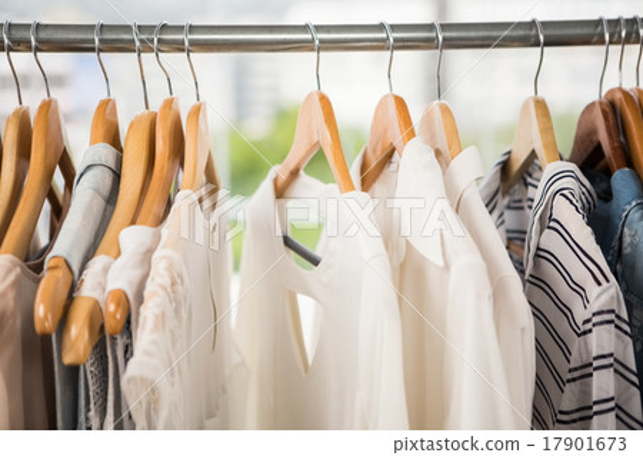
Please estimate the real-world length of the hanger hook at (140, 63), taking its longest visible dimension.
~8.4 centimeters.
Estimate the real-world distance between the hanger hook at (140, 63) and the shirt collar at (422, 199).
~29.7 centimeters.
